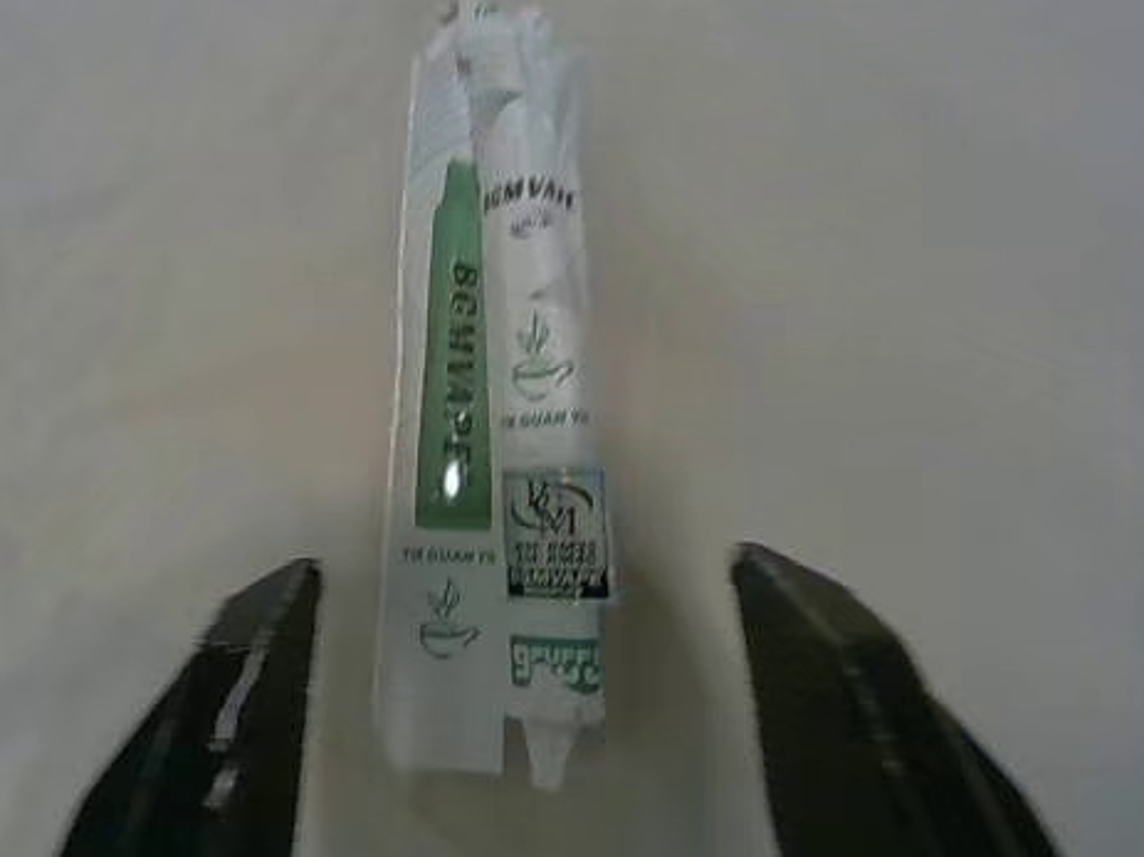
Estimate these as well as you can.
What is the maximum extent of the white-and-green paper sachet? Reply in plain English. -> I'd guess 131mm.
Need depth of the white-and-green paper sachet from the camera. Reply in plain English. -> Estimated at 169mm.
